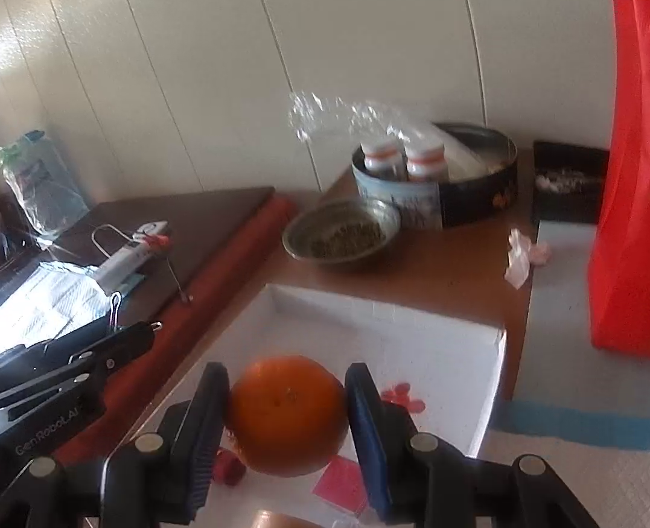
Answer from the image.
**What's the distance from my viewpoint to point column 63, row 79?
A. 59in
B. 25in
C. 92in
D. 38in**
D

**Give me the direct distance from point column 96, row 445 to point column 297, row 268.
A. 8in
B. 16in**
B

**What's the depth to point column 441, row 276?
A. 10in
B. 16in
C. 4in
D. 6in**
B

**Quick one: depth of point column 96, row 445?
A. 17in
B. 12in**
A

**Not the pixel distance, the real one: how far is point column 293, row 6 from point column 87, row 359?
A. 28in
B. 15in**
A

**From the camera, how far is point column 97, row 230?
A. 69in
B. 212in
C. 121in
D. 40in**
D

